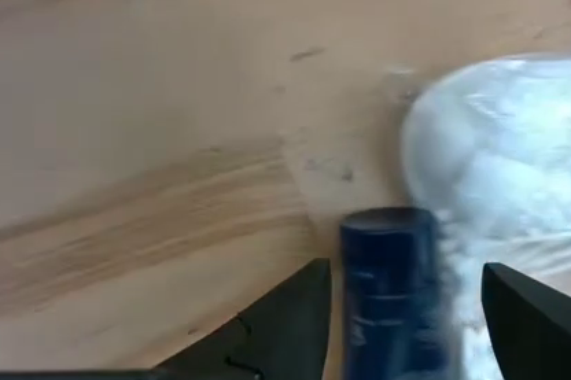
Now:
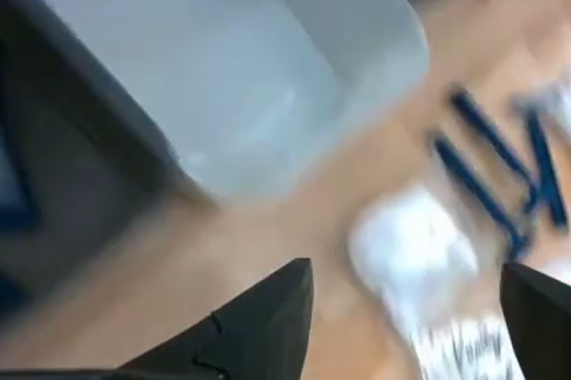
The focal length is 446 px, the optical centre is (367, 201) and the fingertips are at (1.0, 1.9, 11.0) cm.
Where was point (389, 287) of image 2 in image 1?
[456, 209]
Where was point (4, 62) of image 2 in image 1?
out of view
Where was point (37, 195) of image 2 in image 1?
out of view
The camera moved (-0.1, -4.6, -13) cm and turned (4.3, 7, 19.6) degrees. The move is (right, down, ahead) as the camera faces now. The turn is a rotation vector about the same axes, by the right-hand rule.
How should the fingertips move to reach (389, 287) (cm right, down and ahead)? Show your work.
Same point in image 1: (456, 209)
Lens distortion: small
Without the rotation = (456, 209) rotated by (-4.3, -7, -19.6) degrees = (405, 221)
Parallax in y = 221 − 287 = -66 px
Pixels from centre = 221 − 201 = 20 px
Depth = (focal length × move down − pixels from centre × move ahead) ÷ parallax = (446 × (-4.6) − 20 × (-13)) ÷ (-66) = (-2051.6 − (-260)) ÷ (-66) = -1791.6 ÷ (-66) = 27.1 cm
Right of the camera = (x − centre x) × depth ÷ focal length = (389 − 367) × 27.1 ÷ 446 = 1.3 cm
Down from the camera = (y − centre y) × depth ÷ focal length = (287 − 201) × 27.1 ÷ 446 = 5.2 cm
Offset = (right, down, depth) − fingertips = (1.3, 5.2, 27.1) − (1.0, 1.9, 11.0) = (0.3, 3.3, 16.1) cm
Between the fingers? no
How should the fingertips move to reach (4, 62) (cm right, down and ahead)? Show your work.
Same point in image 1: out of view, so can't triangulate
Depth ≈ 20.9 cm
Right of the camera ≈ -17.2 cm
Down from the camera ≈ -6.6 cm
Offset = (right, down, depth) − fingertips = (-17.2, -6.6, 20.9) − (1.0, 1.9, 11.0) = (-18.2, -8.5, 9.9) cm
Between the fingers? no
